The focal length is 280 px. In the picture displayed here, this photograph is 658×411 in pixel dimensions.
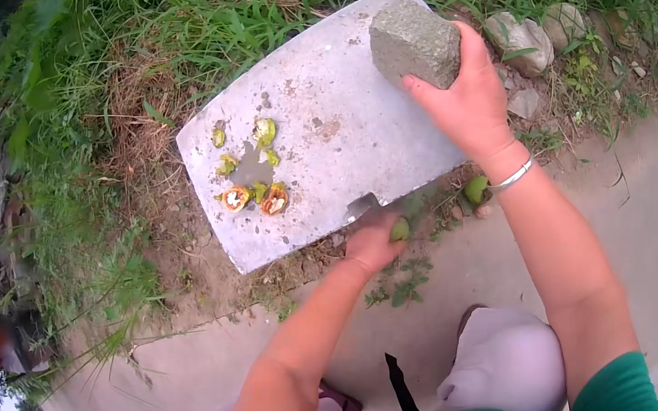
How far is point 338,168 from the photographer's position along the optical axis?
13.18 inches

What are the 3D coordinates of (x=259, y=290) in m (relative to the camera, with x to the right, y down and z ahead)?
(-0.166, 0.200, 0.627)

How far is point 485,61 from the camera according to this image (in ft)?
0.628

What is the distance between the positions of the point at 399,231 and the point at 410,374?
37.0 cm

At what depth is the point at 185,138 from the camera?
1.314ft

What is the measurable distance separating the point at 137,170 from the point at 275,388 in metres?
0.713

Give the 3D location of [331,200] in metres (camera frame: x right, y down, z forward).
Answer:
(0.003, -0.006, 0.343)

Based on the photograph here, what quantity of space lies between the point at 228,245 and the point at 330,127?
0.225 m

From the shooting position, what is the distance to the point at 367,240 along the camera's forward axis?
418mm

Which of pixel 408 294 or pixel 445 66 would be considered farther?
pixel 408 294

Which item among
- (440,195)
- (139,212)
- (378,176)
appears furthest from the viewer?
(139,212)

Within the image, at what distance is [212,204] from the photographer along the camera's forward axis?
15.58 inches

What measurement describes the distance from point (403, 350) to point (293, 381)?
15.12 inches

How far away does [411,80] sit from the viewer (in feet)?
0.766

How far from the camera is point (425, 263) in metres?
0.515

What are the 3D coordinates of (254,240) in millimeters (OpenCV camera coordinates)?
(-104, 48, 380)

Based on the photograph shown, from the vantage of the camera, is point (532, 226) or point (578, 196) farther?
point (578, 196)

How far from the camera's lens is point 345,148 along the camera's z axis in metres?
0.330

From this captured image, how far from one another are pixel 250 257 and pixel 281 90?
23.5 cm

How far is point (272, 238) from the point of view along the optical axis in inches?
14.65

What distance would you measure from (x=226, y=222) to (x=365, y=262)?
0.211m

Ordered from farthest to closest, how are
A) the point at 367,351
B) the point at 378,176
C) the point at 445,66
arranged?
the point at 367,351 → the point at 378,176 → the point at 445,66

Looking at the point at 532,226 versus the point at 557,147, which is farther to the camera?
the point at 557,147
